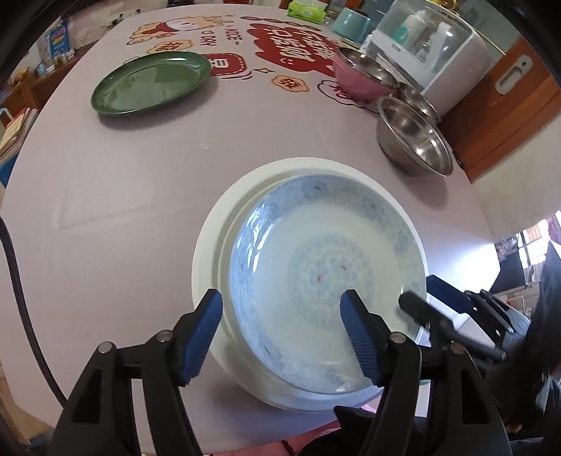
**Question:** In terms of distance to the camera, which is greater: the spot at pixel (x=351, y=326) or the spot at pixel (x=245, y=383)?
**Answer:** The spot at pixel (x=245, y=383)

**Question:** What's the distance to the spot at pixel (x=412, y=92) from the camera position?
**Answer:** 12.7 inches

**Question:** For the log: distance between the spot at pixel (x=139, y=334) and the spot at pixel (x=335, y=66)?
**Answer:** 17.1 inches

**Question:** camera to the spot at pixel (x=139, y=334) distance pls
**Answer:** 5.0 inches

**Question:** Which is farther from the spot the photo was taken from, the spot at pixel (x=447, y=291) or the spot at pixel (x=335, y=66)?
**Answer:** The spot at pixel (x=335, y=66)

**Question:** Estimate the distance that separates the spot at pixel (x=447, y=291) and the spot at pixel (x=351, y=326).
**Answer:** 5.6 inches

